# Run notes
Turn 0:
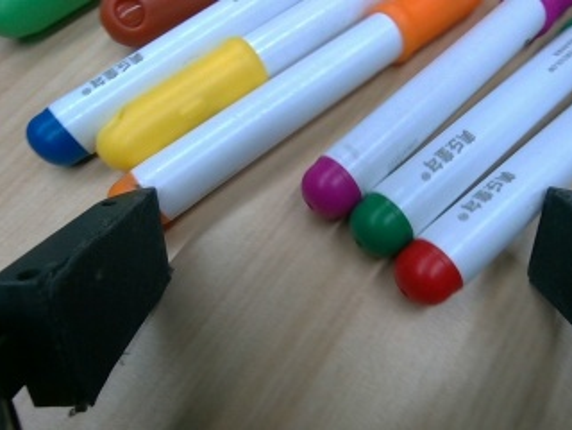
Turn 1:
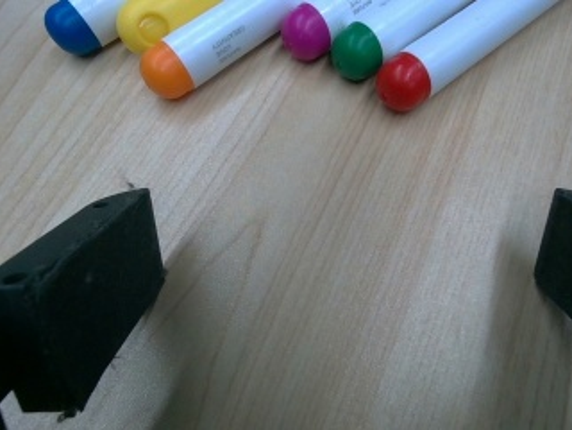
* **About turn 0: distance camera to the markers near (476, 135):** 3.6 inches
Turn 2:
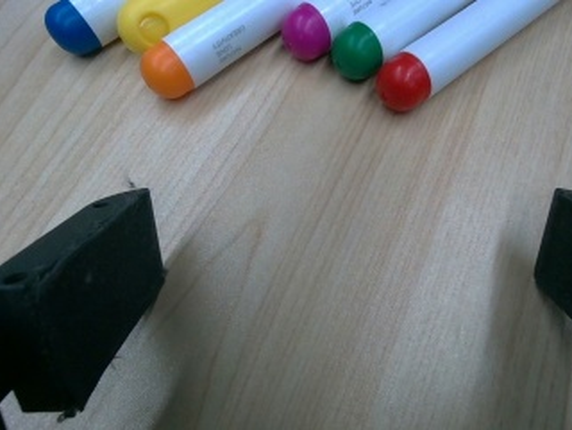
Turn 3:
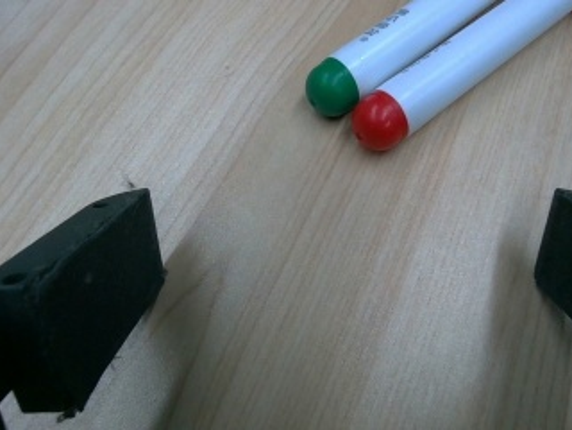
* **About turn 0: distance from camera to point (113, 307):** 2.7 inches
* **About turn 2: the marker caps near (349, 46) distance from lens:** 4.2 inches
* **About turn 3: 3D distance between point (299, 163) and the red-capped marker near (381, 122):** 1.0 inches
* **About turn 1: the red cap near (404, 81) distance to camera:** 3.9 inches
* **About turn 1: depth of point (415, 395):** 3.3 inches
